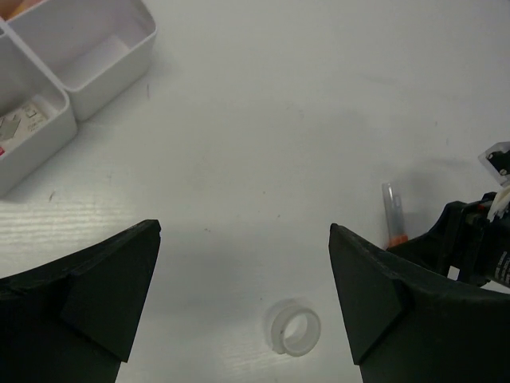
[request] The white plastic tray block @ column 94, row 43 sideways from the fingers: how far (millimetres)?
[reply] 145 left
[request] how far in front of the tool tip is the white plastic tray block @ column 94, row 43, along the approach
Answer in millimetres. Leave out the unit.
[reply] 208
